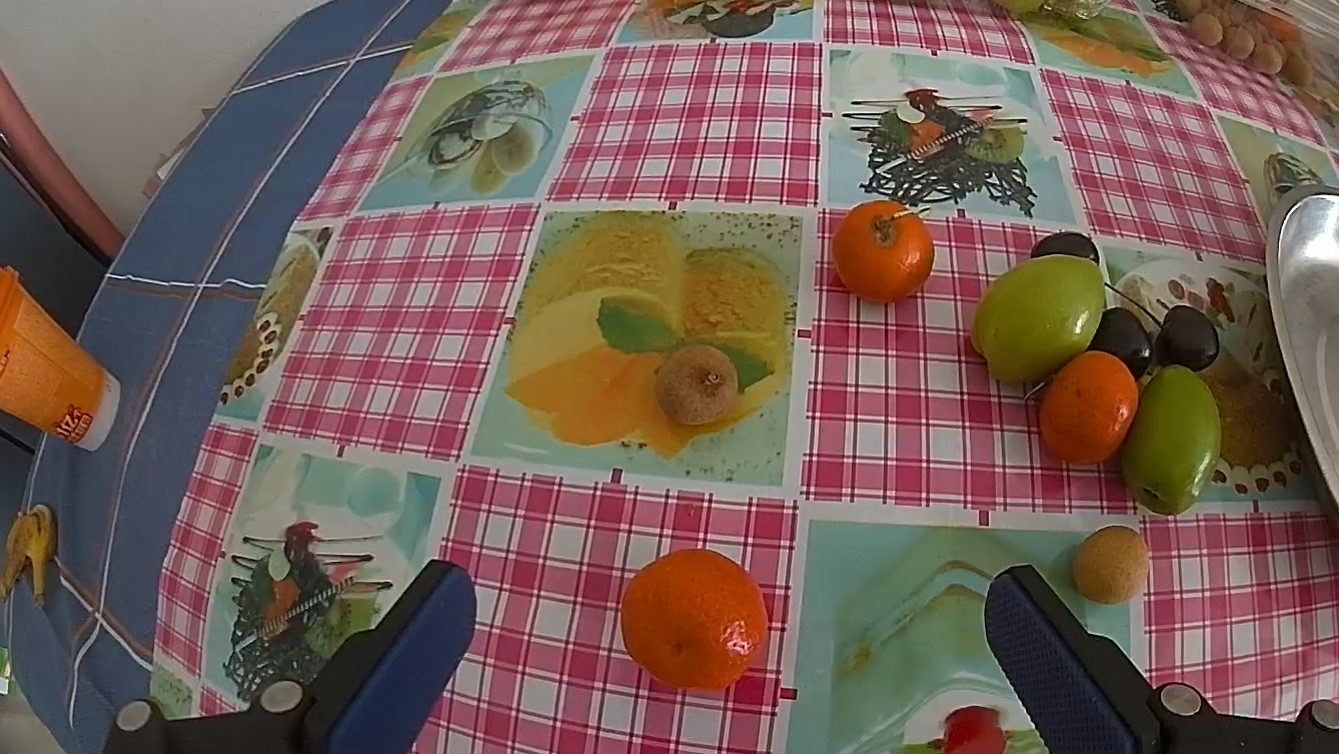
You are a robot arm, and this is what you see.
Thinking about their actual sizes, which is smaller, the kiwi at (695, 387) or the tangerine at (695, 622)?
kiwi
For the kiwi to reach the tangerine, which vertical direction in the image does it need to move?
down
